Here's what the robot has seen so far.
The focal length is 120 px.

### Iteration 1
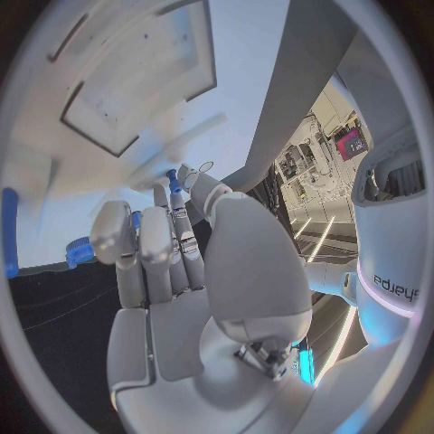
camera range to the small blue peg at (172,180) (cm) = 12.0

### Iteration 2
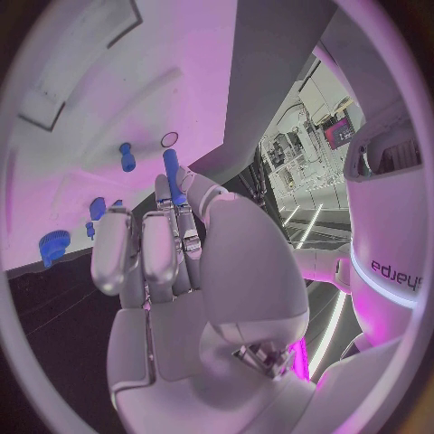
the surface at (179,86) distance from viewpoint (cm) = 7.6
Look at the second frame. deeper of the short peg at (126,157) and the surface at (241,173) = surface at (241,173)
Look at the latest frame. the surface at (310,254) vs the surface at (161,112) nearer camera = surface at (161,112)
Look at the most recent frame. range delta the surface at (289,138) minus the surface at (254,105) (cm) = 229.0
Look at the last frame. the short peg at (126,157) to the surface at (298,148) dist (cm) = 342.7
